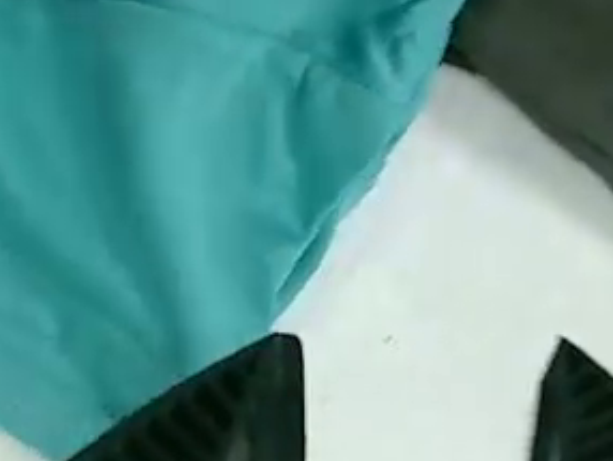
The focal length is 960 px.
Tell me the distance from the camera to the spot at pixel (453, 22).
0.226 meters.
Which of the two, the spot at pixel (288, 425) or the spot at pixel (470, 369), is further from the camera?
The spot at pixel (470, 369).
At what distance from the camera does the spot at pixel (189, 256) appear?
0.223 meters.
